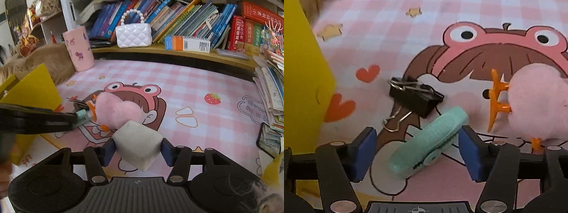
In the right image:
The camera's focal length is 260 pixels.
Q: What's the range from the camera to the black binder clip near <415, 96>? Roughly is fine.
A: The estimated depth of the black binder clip near <415, 96> from the camera is 209 millimetres.
